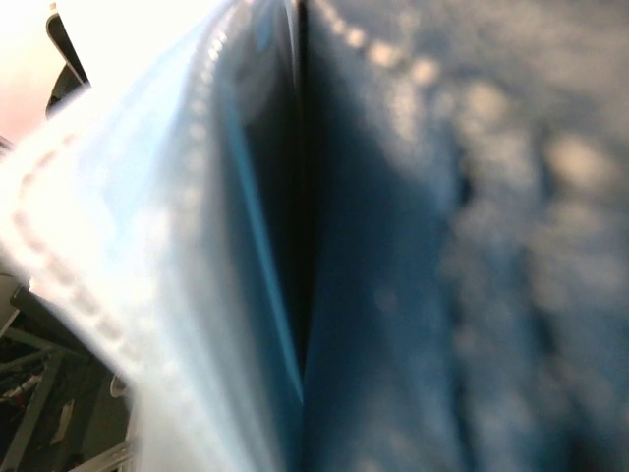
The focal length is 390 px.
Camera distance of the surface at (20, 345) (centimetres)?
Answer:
322 centimetres.
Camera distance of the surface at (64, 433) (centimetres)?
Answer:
274 centimetres.
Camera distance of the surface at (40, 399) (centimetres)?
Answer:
289 centimetres.
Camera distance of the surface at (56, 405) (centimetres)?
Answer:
295 centimetres.
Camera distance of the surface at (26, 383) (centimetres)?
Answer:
304 centimetres.
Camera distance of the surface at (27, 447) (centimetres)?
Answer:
269 centimetres.
